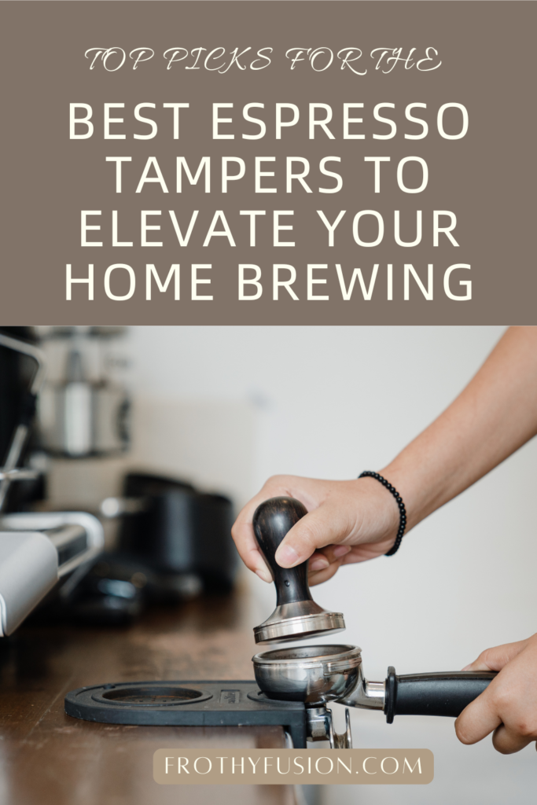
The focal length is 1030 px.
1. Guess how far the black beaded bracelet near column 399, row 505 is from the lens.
77.1 centimeters
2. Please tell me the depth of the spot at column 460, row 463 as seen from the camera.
81.1 centimeters
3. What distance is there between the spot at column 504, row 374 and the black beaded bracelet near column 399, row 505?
14.0 centimeters
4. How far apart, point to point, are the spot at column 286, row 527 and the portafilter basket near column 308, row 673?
9.3 centimeters
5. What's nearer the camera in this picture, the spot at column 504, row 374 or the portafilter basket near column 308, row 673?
the portafilter basket near column 308, row 673
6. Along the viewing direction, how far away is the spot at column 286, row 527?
64.1 centimeters
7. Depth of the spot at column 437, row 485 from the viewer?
80.4 centimeters
